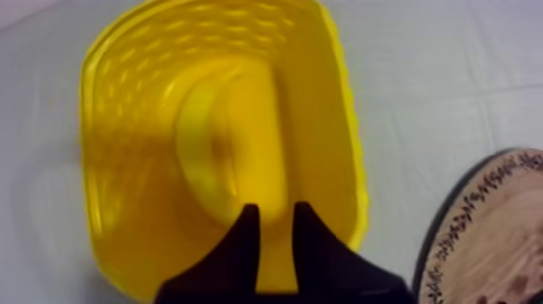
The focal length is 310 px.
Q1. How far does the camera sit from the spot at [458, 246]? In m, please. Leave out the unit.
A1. 0.284

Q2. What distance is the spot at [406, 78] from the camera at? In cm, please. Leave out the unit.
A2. 31.9

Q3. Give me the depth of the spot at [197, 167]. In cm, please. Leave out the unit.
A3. 29.4

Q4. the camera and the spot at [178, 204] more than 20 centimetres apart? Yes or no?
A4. yes

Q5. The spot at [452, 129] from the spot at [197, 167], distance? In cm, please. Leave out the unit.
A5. 27.9

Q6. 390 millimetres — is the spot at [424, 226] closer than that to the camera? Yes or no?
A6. yes

